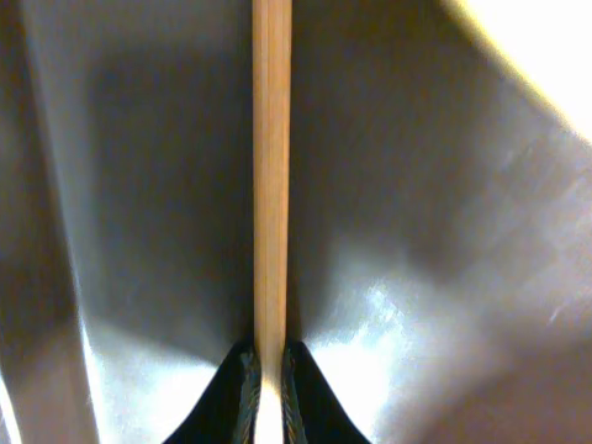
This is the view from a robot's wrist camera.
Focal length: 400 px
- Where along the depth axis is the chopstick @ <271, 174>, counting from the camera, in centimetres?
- about 8.0 centimetres
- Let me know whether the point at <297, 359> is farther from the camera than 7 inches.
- no
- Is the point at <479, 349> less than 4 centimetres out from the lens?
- no
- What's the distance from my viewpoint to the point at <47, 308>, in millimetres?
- about 82 millimetres
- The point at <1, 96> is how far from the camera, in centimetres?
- about 7.0 centimetres
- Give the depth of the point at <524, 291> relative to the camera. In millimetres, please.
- about 95 millimetres
